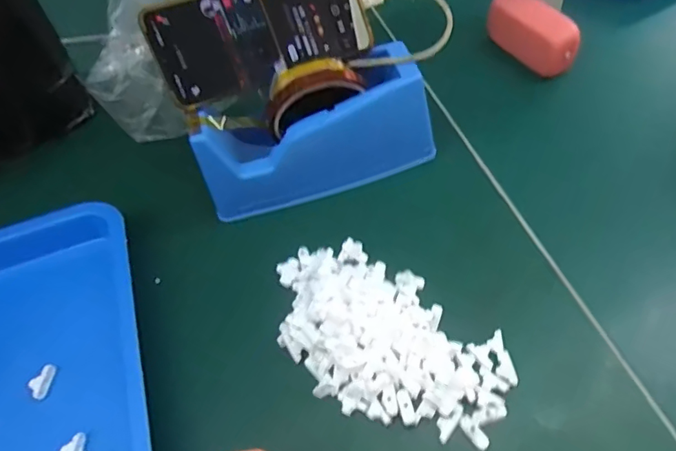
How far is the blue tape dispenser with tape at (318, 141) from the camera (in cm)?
44.0
